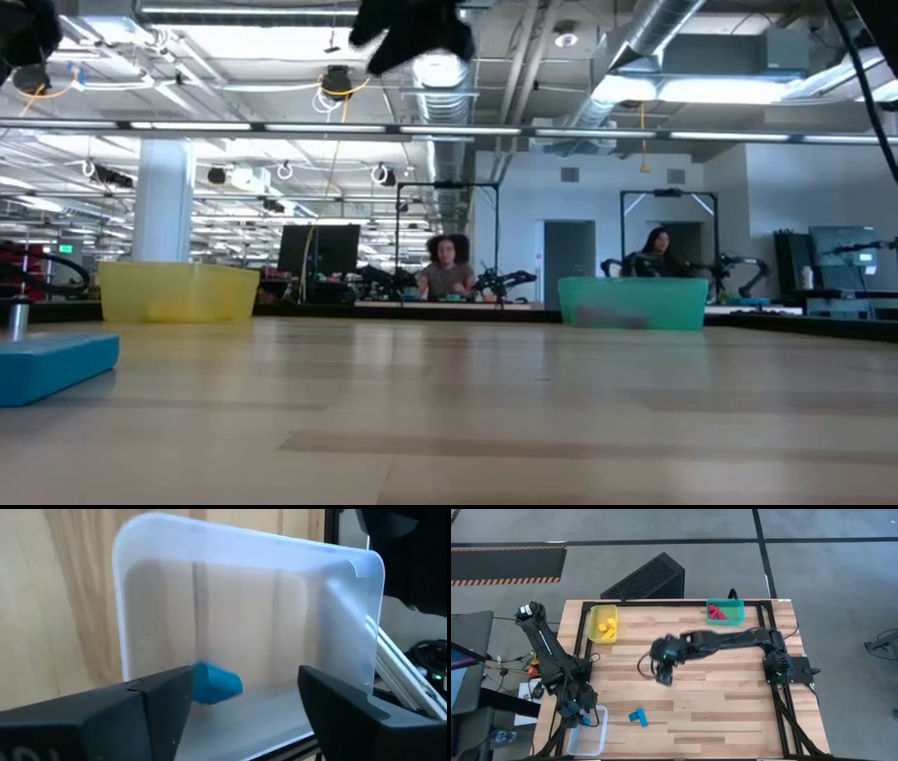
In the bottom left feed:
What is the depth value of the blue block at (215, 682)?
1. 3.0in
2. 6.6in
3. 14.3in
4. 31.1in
2.
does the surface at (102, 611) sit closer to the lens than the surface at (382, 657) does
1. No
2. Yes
2.
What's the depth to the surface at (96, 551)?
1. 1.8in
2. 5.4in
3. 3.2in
2.
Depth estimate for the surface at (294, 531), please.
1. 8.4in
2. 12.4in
1.
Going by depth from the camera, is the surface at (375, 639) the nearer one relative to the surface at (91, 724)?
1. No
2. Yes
1.
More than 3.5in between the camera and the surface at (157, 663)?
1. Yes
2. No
1.
